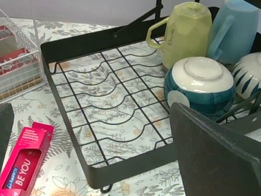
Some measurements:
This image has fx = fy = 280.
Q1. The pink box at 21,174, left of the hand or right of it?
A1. left

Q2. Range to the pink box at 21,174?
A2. 37.7cm

